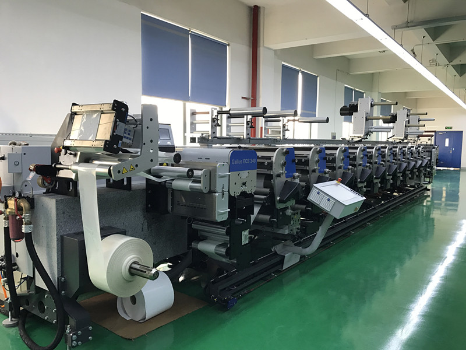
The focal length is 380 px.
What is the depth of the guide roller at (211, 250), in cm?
296.7
